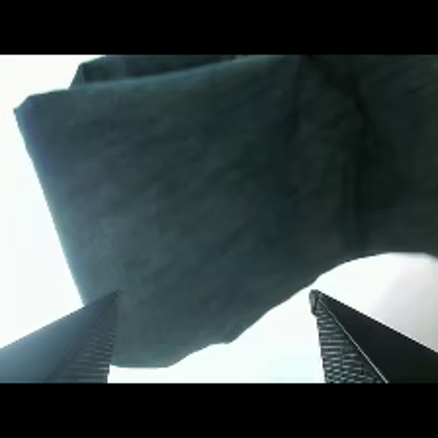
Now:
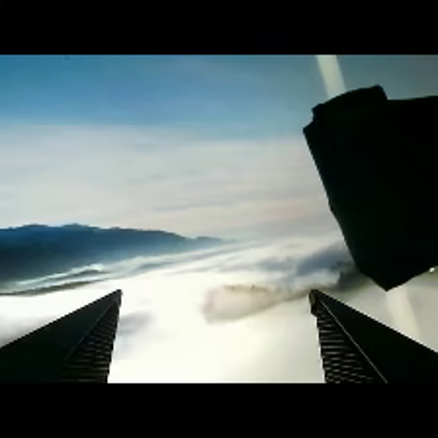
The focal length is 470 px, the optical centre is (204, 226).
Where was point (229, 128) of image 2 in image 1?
out of view
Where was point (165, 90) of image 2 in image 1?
out of view
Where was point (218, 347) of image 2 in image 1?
out of view
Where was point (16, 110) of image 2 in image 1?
out of view
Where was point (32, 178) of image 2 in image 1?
out of view
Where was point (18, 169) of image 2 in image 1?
out of view
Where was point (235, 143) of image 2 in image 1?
out of view
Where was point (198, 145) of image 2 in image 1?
out of view
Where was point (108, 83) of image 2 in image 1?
out of view
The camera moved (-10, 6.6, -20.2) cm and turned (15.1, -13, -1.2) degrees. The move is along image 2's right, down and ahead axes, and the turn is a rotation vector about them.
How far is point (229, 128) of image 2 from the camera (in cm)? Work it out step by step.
Same point in image 1: out of view, so can't triangulate
Estimated depth ≈ 55.1 cm
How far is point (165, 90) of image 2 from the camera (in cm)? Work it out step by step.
Same point in image 1: out of view, so can't triangulate
Estimated depth ≈ 53.6 cm
